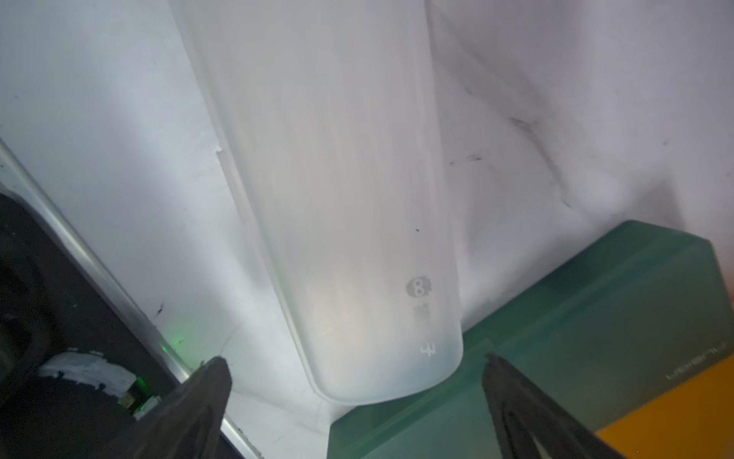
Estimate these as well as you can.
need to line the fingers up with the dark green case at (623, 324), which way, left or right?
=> right
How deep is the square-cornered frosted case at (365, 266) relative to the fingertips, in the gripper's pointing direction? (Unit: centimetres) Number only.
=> 2.7
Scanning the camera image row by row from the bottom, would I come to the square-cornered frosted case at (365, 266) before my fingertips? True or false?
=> false
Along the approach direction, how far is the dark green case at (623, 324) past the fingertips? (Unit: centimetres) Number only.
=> 1.6
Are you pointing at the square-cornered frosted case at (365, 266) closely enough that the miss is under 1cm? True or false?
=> false
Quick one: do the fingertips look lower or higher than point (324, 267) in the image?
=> lower
